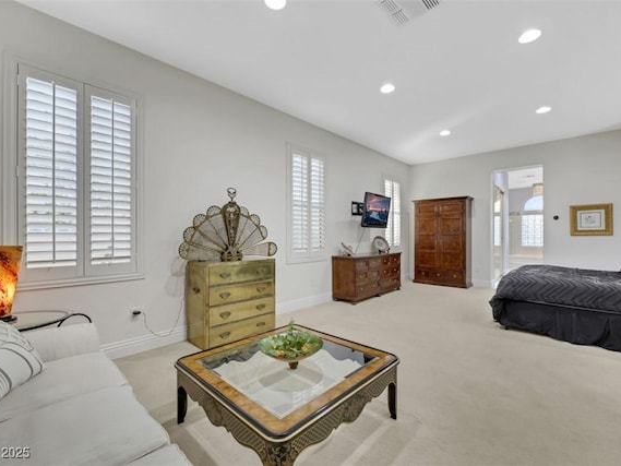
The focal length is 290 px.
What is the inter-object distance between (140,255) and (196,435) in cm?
180

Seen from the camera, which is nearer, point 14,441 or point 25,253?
point 14,441

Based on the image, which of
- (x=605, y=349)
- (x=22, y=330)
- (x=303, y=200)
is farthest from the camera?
(x=303, y=200)

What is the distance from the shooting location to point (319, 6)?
227cm

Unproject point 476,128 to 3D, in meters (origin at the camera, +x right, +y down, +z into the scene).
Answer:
(2.75, -1.73, 4.78)

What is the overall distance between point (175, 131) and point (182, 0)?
1.21 metres

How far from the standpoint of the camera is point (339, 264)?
4926 millimetres

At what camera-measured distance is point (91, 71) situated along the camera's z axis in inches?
103

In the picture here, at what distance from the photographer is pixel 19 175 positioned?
228cm

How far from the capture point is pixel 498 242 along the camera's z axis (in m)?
6.65

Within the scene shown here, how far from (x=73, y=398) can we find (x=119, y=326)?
1.60 m

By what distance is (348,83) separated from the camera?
342 cm

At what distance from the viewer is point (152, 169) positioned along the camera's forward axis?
295 cm

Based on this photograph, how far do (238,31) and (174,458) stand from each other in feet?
9.73

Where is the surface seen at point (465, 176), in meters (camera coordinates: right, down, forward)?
(3.48, -1.27, 6.48)

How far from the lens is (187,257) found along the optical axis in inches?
123

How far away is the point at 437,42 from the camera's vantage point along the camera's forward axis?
264cm

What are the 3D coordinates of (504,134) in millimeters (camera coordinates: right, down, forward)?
(3439, -1737, 5089)

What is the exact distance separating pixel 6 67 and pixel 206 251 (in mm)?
2129

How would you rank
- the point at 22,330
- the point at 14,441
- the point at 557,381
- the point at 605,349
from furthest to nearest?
the point at 605,349
the point at 557,381
the point at 22,330
the point at 14,441

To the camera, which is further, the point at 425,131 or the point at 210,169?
the point at 425,131

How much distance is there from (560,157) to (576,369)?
179 inches
